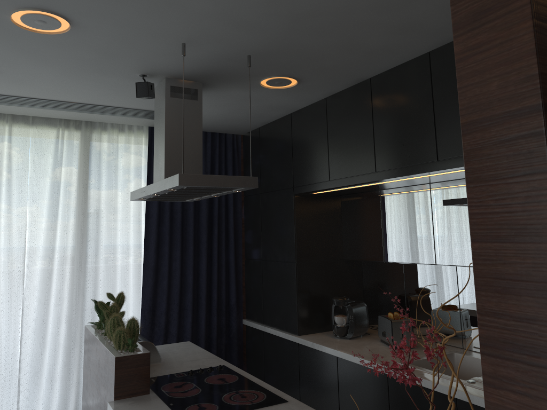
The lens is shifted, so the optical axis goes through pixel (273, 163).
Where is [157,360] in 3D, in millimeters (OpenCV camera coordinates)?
(-731, 1248, 2984)

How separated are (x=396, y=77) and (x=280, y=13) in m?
1.03

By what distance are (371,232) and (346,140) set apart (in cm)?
87

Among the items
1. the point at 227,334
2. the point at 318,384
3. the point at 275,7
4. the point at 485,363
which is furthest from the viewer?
the point at 227,334

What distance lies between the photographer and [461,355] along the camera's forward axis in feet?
9.84

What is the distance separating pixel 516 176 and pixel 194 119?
2642mm

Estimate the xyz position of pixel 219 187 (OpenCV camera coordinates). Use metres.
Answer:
(-0.29, 0.13, 2.53)

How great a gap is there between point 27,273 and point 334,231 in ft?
8.19

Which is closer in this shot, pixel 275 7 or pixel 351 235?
pixel 275 7

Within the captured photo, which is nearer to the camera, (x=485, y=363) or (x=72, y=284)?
(x=485, y=363)

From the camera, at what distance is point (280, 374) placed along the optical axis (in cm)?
388

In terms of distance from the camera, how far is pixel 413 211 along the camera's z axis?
3338 mm

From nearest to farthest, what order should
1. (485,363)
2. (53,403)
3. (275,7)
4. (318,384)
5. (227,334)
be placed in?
(485,363) → (275,7) → (318,384) → (53,403) → (227,334)

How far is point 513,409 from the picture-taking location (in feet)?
1.74

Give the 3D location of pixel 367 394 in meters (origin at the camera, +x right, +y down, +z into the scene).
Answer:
(0.59, 1.45, 2.96)

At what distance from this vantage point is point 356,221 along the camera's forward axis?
12.7 feet

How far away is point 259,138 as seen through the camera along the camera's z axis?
14.5 feet

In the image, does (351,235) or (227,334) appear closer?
(351,235)

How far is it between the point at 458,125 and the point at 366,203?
1.43 metres

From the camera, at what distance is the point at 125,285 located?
4088 mm

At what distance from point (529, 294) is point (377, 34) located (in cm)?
208

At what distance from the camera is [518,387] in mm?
528

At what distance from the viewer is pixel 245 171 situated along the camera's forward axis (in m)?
4.64
